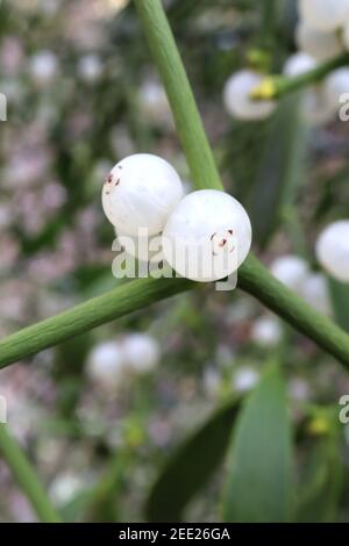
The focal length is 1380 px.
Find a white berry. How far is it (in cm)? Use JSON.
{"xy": [207, 236], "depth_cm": 12.9}
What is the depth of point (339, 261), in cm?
16.2
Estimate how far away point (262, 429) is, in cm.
20.6
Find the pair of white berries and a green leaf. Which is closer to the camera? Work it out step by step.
Pair of white berries: at (177, 217), depth ≈ 13.1 cm
Green leaf: at (261, 457), depth ≈ 19.9 cm
Depths: 13.1 < 19.9
Closer: pair of white berries
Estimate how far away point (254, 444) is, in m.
0.20
